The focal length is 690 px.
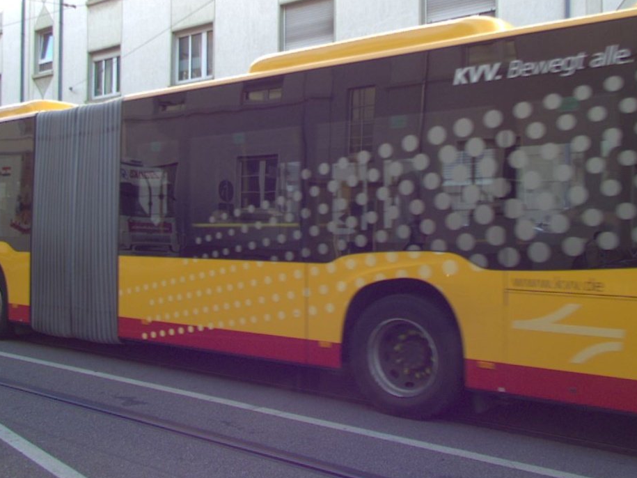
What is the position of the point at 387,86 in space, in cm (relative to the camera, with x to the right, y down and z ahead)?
(55, -119, 557)

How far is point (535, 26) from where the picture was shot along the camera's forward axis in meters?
4.81

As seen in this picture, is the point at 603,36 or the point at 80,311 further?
the point at 80,311

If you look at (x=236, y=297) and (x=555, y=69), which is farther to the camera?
(x=236, y=297)

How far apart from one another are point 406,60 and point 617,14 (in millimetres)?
1553

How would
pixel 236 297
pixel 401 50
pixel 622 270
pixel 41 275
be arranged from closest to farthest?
pixel 622 270 < pixel 401 50 < pixel 236 297 < pixel 41 275

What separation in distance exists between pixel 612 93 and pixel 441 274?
1659 millimetres

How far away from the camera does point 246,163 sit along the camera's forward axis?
9.19 metres

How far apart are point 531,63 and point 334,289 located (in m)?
2.23

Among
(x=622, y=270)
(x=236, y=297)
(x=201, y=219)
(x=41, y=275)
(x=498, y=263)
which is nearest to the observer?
(x=622, y=270)

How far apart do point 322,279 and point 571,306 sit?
6.44 feet

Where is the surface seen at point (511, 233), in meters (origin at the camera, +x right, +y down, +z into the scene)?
(1.32, -0.04, 4.89)

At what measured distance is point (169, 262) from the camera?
685cm

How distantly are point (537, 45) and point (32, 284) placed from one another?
6242 millimetres

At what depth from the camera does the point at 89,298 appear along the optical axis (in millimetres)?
7602

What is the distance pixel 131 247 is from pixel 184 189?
3.00ft

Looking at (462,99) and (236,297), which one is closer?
(462,99)

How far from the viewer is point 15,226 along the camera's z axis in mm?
8375

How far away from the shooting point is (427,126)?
243 inches

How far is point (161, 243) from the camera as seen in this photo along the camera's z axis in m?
6.90

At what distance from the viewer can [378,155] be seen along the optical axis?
8.18 meters

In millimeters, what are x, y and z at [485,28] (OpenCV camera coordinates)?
(1253, -1548, 5268)

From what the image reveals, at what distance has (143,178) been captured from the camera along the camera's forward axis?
707 cm
